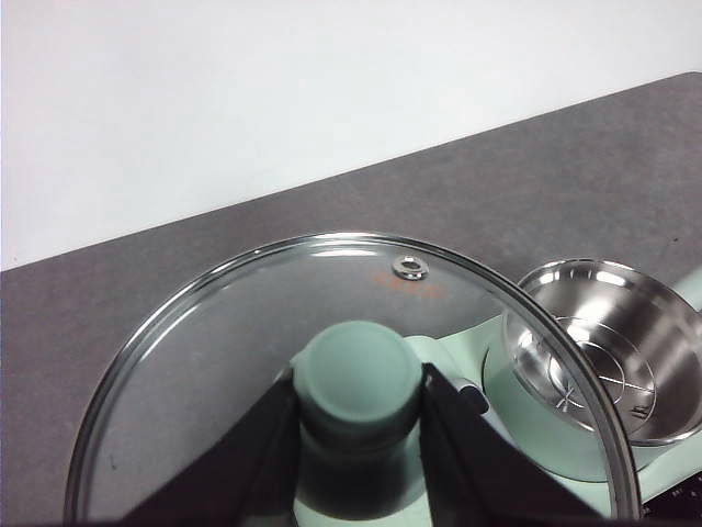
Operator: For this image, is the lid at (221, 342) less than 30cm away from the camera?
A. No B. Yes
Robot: B
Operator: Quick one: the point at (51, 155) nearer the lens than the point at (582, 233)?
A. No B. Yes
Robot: B
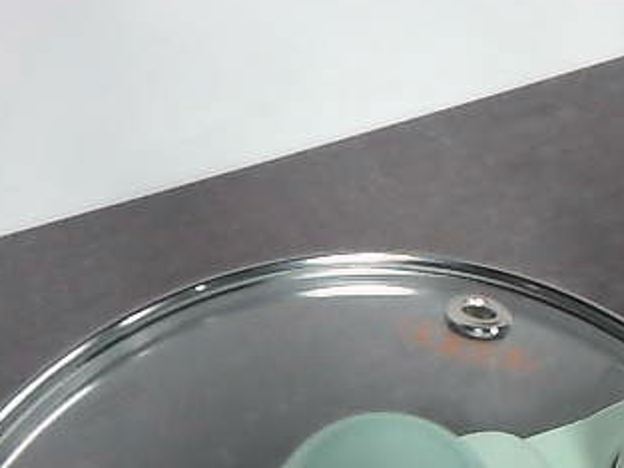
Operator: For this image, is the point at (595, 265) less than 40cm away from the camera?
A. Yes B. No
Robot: B
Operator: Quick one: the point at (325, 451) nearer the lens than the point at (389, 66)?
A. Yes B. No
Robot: A
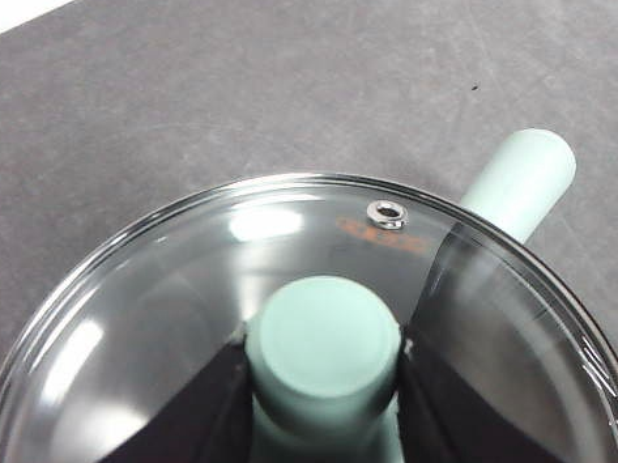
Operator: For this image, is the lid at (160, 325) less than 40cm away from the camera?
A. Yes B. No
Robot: A
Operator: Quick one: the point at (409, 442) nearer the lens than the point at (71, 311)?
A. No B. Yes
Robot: B
